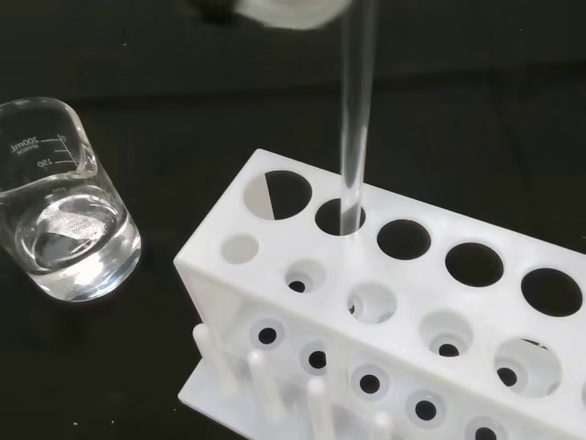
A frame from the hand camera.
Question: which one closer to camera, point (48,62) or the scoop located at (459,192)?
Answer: Not visible.

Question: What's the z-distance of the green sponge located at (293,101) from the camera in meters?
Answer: Not in view.

Question: Locate a white test tube rack and estimate the distance from the camera (meters).
Answer: (301,302), 0.214 m

